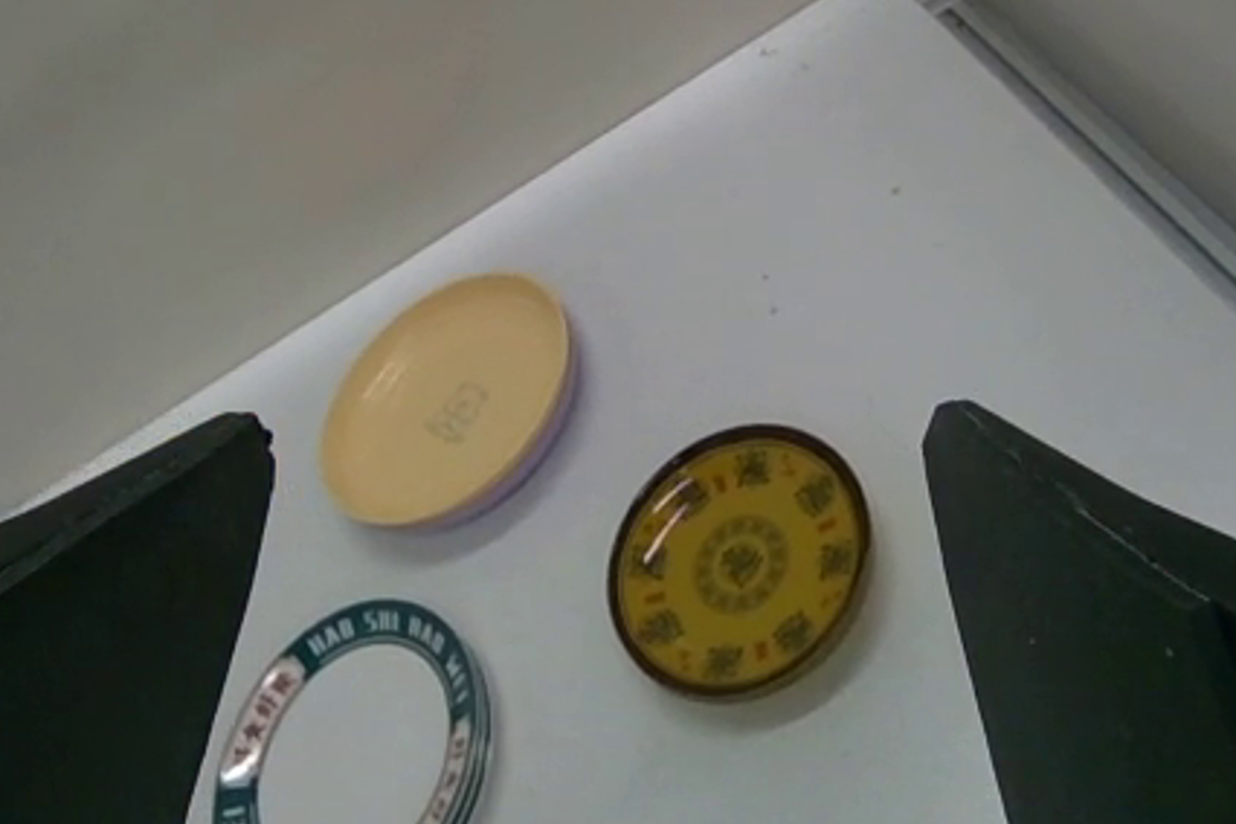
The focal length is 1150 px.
- I need the width of the purple underside.
(a) 100 mm
(b) 198 mm
- b
